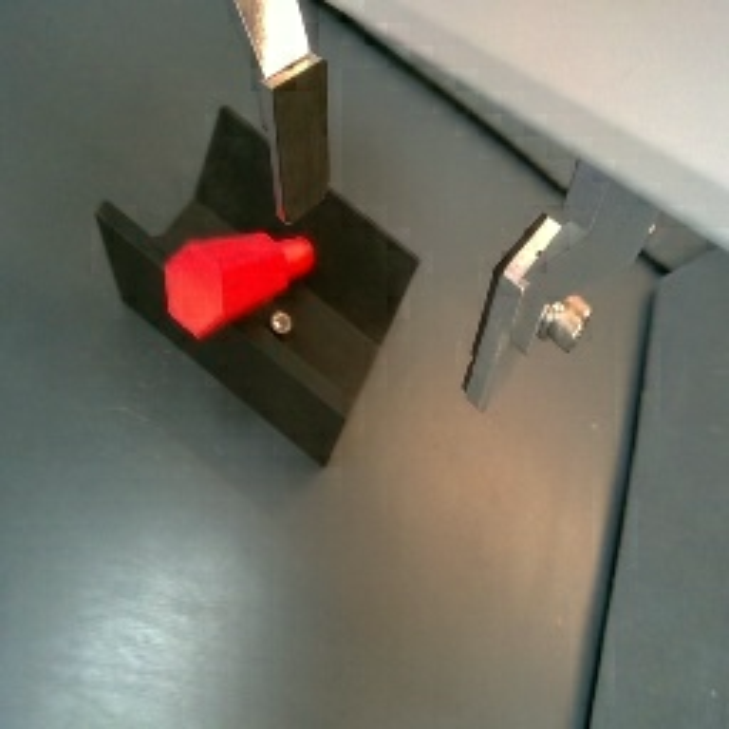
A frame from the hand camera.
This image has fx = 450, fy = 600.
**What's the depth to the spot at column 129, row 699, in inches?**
The spot at column 129, row 699 sits about 6.5 inches away.

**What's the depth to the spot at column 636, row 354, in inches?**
The spot at column 636, row 354 sits about 11.5 inches away.

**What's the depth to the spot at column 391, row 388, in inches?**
The spot at column 391, row 388 sits about 9.4 inches away.

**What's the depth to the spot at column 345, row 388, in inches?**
The spot at column 345, row 388 sits about 8.8 inches away.

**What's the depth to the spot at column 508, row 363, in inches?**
The spot at column 508, row 363 sits about 4.7 inches away.

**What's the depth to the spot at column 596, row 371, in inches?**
The spot at column 596, row 371 sits about 10.9 inches away.

